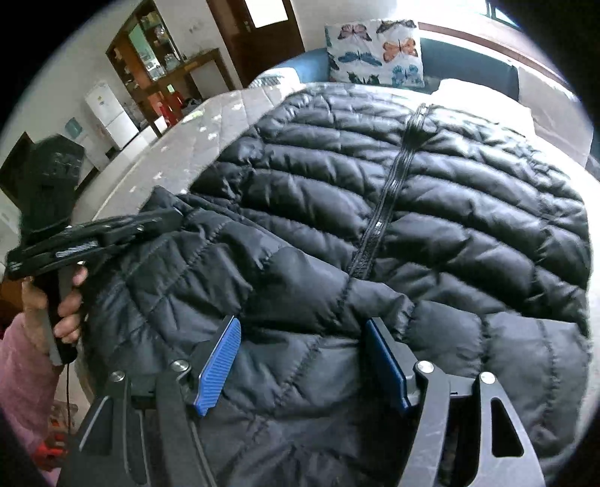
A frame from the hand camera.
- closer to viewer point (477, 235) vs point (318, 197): point (477, 235)
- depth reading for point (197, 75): 72.4 inches
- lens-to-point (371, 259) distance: 5.8 inches
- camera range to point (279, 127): 9.2 inches
